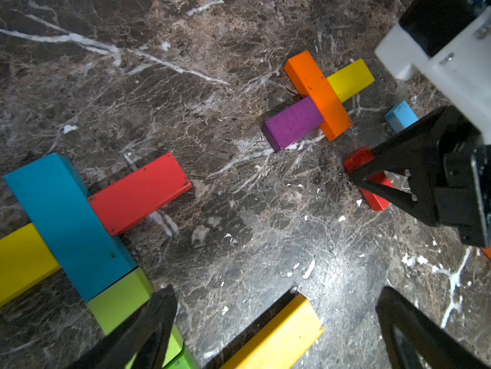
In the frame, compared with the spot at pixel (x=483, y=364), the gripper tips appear higher.
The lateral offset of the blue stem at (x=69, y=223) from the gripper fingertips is 130 mm to the left.
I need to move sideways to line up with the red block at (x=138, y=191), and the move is 96 mm to the left.
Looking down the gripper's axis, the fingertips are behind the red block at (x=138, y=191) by 66 mm.
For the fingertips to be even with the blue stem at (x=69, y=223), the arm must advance 44 mm.
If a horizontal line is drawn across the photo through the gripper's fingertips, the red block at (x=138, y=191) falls above it.
